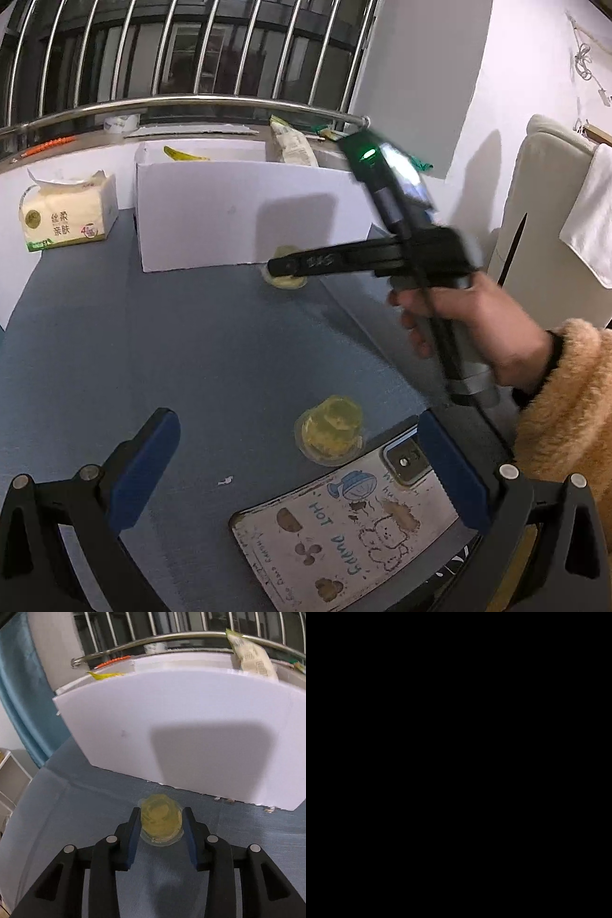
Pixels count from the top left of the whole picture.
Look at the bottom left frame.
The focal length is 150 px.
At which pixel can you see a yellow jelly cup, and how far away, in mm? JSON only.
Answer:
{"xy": [161, 819], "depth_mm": 113}

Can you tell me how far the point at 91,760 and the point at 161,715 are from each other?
0.462 ft

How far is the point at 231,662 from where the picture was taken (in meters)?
0.172

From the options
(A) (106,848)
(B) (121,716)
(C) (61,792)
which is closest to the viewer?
(A) (106,848)

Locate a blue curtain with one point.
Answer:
(17,694)

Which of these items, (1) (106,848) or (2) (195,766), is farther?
(2) (195,766)

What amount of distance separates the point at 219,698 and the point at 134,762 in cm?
10.6

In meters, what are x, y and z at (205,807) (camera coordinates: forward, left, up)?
(0.131, -0.051, -0.041)

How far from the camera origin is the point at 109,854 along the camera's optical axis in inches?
2.45

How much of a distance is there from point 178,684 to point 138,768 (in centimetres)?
10.3

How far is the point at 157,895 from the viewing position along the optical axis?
0.271 feet

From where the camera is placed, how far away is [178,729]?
0.096 metres

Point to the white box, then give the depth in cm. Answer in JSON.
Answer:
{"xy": [187, 729], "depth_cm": 9.3}

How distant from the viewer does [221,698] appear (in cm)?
6.6

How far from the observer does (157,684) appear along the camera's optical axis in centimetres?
7.6

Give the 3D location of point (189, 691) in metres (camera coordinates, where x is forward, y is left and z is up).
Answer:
(0.071, -0.020, 0.041)

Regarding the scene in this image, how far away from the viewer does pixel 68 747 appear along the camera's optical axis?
0.905ft

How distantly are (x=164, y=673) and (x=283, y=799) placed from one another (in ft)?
0.476

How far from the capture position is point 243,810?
0.385 ft

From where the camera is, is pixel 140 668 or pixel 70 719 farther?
pixel 140 668
